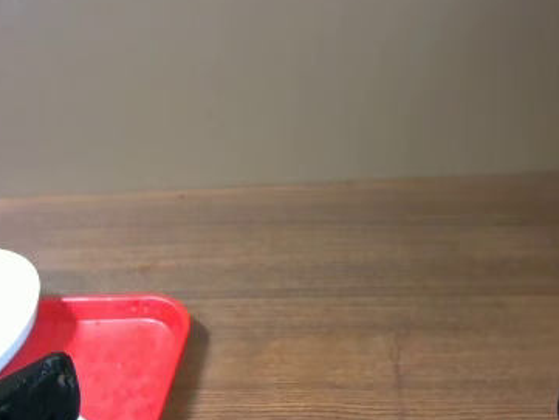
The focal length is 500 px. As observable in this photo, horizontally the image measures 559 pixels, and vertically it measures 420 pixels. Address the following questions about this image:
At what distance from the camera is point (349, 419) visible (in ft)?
1.016

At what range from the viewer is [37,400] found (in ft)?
0.282

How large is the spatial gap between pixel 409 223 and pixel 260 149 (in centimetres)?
20.6

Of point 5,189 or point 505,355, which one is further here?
point 5,189

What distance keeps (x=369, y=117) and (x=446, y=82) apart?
0.097 meters

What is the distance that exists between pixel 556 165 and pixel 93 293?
1.787ft

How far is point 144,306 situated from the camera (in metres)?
0.411

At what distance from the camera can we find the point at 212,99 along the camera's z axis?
591 millimetres

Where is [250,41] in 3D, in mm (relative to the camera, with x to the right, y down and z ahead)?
(-32, -188, 556)

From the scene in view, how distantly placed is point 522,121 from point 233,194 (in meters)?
0.360

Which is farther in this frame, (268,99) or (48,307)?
(268,99)

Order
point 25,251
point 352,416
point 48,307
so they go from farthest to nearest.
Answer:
point 25,251 > point 48,307 > point 352,416

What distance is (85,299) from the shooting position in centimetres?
42.1

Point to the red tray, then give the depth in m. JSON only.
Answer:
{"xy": [130, 335], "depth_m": 0.396}

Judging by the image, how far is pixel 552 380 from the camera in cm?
31.8

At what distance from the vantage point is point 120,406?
1.097 ft

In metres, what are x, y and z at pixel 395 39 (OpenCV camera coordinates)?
(0.129, -0.189, 0.543)

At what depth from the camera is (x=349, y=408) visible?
1.039ft
